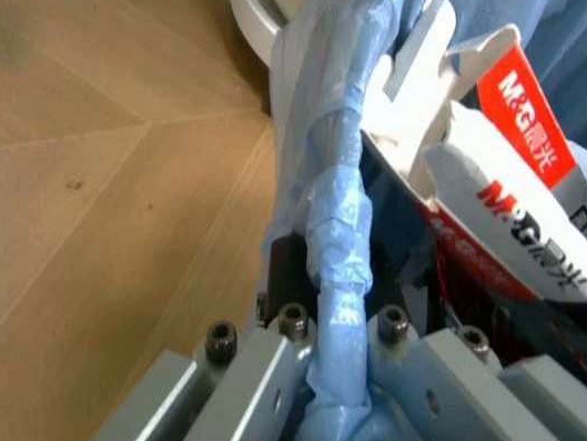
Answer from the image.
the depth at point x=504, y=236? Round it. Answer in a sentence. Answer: The depth is 9 cm.
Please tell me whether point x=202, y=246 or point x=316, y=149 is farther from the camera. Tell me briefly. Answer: Farther: point x=202, y=246
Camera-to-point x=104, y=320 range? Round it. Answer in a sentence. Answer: The camera is 40 cm from point x=104, y=320.
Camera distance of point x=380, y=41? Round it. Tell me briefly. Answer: Close to 10 cm.
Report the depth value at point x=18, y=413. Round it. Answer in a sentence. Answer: Its depth is about 35 cm.
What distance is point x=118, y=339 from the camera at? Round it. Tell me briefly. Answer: Approximately 39 cm.
